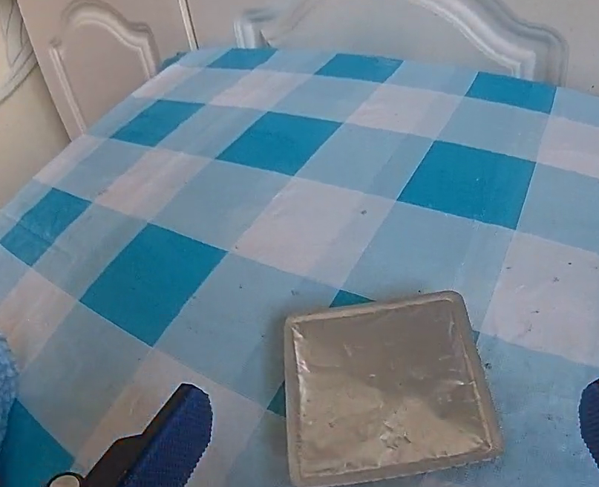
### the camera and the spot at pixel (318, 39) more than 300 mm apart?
Yep

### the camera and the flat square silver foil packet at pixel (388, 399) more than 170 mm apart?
Nope

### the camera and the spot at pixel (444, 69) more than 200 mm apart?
Yep

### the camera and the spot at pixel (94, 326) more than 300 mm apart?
Nope

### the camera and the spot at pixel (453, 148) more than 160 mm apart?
Yep

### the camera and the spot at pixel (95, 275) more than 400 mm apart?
Nope

